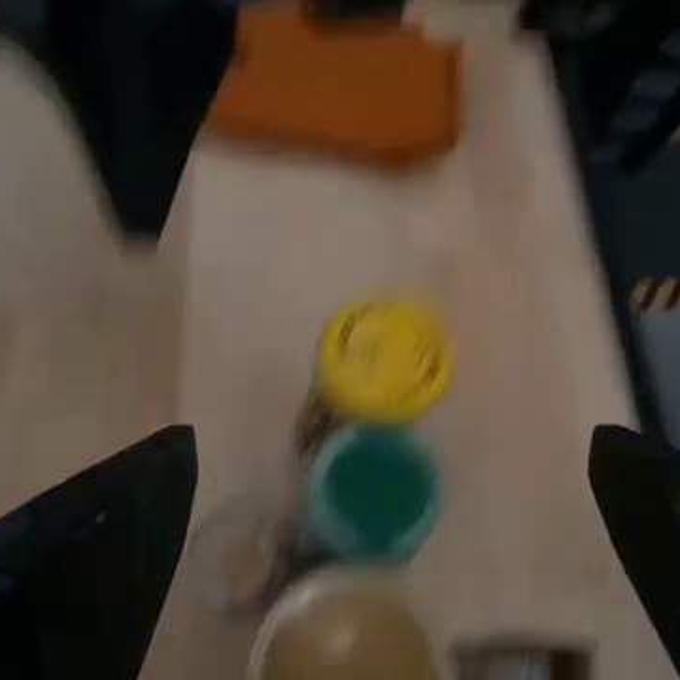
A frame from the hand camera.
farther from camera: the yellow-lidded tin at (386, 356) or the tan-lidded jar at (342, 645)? yellow-lidded tin
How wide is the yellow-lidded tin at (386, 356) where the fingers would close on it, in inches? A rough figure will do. 2
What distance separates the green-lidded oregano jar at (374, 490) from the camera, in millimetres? 184
